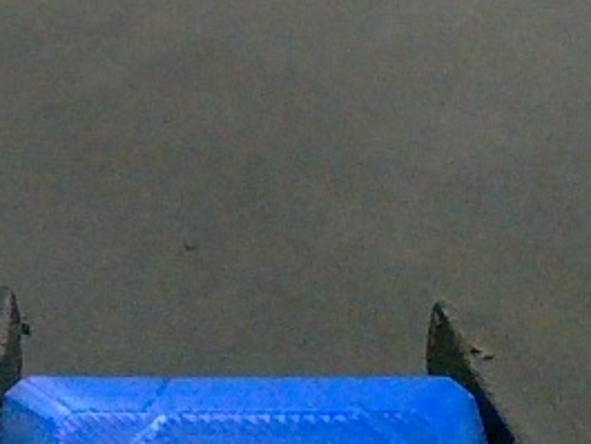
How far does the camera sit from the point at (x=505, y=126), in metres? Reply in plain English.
Approximately 0.536 m.

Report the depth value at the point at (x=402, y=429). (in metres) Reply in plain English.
0.078 m, roughly.

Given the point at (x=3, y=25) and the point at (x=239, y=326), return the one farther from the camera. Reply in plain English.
The point at (x=3, y=25), by depth.

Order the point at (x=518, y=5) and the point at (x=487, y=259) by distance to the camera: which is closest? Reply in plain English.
The point at (x=487, y=259), it seems.

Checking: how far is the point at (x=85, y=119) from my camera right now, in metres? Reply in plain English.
Depth: 0.540 m.

